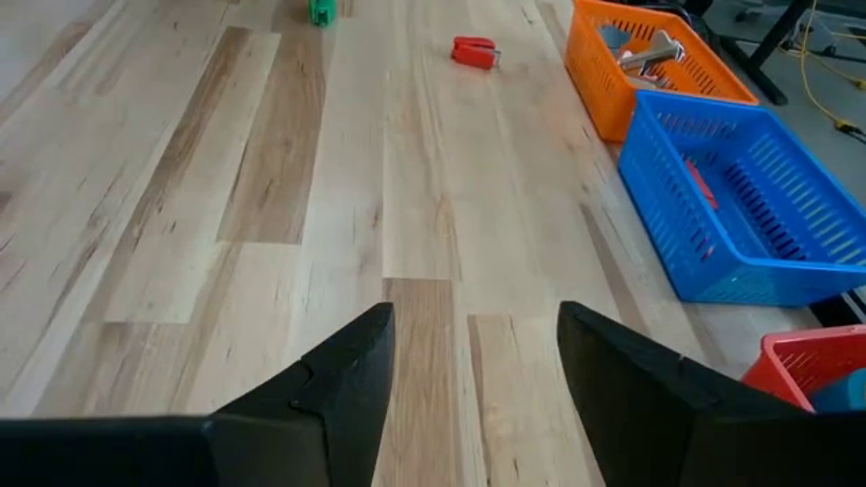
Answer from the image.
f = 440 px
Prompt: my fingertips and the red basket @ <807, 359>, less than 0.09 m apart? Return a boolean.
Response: False

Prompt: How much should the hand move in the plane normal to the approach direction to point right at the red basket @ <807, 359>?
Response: Right 0.156 m / down 0.063 m

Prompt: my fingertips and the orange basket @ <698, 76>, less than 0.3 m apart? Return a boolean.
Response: False

